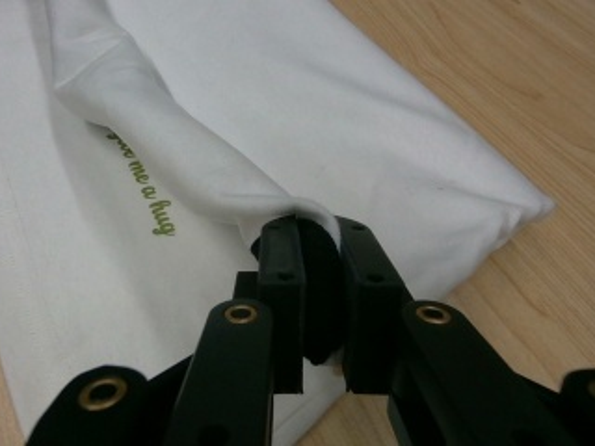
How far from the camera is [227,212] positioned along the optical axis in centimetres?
11.9

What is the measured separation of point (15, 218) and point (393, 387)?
161 millimetres

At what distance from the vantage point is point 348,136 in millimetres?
189

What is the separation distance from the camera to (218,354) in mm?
61

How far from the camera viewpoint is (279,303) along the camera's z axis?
0.249ft

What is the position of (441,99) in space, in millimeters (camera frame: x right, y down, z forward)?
(77, -66, 221)

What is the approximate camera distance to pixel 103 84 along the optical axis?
160 mm

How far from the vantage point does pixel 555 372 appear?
0.151 metres

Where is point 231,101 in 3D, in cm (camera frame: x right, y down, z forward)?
(-3.3, -6.0, 19.7)

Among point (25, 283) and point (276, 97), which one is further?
point (276, 97)

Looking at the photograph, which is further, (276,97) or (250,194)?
(276,97)

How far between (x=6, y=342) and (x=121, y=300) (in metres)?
0.041

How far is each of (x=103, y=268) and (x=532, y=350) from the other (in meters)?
0.165

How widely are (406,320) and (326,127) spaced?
0.445ft

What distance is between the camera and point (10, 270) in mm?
148

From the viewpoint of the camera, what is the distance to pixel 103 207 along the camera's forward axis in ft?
0.544

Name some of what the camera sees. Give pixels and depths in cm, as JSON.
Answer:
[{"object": "cloth", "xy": [328, 103], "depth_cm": 19.9}]

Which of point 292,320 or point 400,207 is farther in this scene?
point 400,207
